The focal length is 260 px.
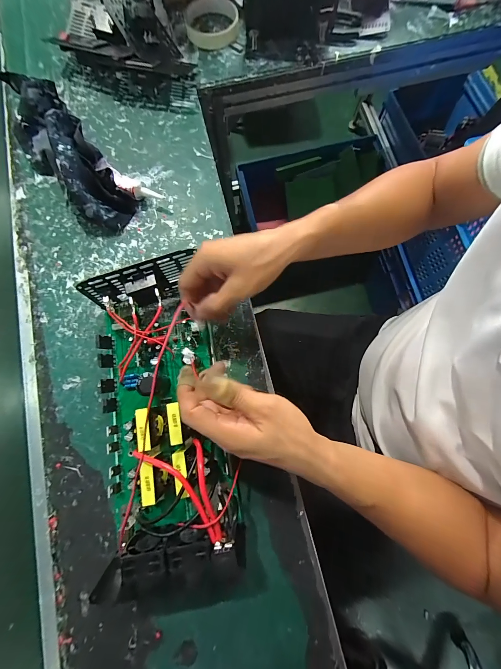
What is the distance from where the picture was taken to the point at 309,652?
28.2 centimetres

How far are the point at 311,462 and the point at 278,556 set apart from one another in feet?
0.493

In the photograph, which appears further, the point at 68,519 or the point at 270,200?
the point at 270,200

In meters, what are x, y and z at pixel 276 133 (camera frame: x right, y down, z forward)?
(0.120, -0.936, 1.180)

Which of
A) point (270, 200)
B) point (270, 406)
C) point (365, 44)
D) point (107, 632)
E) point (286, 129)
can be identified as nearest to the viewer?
point (270, 406)

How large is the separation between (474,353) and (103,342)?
1.251 ft

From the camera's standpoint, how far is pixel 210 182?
368mm

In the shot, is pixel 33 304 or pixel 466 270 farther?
pixel 33 304

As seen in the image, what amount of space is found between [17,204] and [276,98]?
0.441m

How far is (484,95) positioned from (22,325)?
1.674 m

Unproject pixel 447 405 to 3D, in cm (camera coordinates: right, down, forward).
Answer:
(21.1, 7.5, 28.9)

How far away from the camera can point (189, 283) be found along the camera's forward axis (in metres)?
0.264

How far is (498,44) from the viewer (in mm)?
439

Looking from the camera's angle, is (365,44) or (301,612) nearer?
(301,612)

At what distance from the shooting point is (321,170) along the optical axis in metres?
0.898

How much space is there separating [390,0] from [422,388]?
2.049 ft

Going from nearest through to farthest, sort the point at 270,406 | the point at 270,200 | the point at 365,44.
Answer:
1. the point at 270,406
2. the point at 365,44
3. the point at 270,200

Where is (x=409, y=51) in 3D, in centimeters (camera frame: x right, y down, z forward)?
(26.1, -46.7, 41.4)

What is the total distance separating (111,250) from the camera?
1.139ft

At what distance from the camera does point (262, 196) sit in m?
0.923

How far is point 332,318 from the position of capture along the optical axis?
1.803 ft

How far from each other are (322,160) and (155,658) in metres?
1.174

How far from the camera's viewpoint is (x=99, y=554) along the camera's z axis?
0.960 feet
